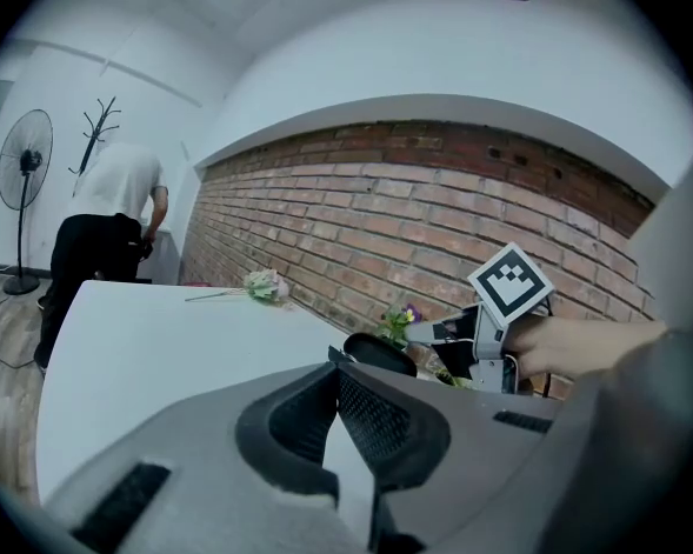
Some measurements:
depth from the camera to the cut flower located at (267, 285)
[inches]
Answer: 20.0in.
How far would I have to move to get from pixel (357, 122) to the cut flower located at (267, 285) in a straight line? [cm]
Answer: 69.6cm.
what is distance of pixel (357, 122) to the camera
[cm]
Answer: 56.6cm.
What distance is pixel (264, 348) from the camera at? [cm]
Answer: 30.7cm.
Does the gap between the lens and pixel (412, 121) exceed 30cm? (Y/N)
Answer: Y.
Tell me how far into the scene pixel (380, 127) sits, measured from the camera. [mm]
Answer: 518mm.
